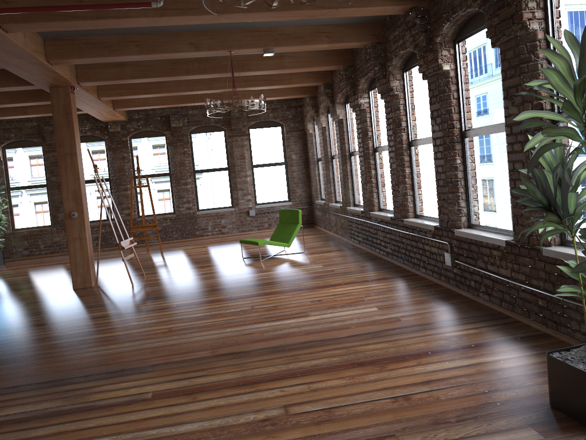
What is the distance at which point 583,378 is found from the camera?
2641 millimetres

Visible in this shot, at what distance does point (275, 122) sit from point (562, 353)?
35.6 feet

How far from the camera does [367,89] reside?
8284mm

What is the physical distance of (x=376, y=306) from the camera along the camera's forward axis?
5.27 metres

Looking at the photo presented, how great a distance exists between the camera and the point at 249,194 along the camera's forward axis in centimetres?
1301

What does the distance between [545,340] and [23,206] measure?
11936mm

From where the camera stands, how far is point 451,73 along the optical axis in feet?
17.7

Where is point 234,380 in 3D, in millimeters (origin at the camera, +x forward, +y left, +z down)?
(3713, 425, 1347)

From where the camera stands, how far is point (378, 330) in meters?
4.53

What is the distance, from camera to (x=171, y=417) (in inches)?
127

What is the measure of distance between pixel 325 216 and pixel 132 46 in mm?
6505

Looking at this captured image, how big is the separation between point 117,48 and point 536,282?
539 centimetres

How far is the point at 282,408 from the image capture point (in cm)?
321

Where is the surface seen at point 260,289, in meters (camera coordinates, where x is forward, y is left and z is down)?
(6.60, 0.42, 1.20)

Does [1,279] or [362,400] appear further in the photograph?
[1,279]

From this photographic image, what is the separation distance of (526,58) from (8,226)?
12010mm

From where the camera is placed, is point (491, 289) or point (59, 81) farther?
point (59, 81)

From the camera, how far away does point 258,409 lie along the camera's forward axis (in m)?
3.22

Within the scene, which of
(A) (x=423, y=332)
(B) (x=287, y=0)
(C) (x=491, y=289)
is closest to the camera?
(B) (x=287, y=0)

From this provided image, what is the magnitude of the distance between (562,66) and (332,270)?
5.28 meters

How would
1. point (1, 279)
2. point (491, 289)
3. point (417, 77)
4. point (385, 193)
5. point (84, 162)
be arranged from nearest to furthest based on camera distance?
point (491, 289)
point (417, 77)
point (385, 193)
point (1, 279)
point (84, 162)

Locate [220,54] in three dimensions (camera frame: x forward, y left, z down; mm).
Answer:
(6783, 969, -1896)
